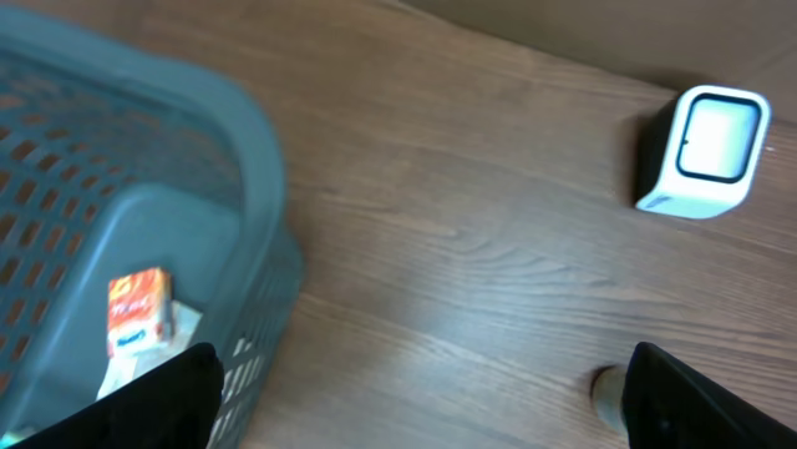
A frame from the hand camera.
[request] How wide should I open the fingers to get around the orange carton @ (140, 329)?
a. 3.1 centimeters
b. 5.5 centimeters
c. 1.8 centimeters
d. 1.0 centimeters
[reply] b
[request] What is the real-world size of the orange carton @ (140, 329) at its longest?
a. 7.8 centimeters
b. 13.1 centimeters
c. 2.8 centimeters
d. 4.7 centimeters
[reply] a
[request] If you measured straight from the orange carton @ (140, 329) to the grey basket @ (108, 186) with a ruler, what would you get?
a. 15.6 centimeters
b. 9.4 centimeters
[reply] a
